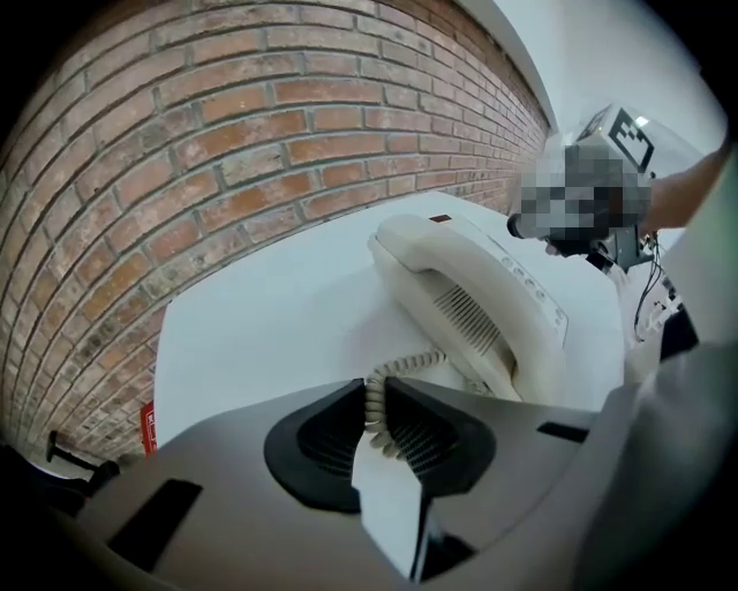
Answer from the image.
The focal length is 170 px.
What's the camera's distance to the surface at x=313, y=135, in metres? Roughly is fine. about 0.26 metres
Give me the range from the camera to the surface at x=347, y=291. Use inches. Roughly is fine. about 9 inches
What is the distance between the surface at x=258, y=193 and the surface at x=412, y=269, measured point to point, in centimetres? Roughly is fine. about 32 centimetres
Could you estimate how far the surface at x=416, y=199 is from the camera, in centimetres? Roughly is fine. about 47 centimetres
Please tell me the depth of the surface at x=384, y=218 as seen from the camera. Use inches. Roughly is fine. about 15 inches
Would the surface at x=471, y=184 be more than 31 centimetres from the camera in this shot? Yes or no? yes
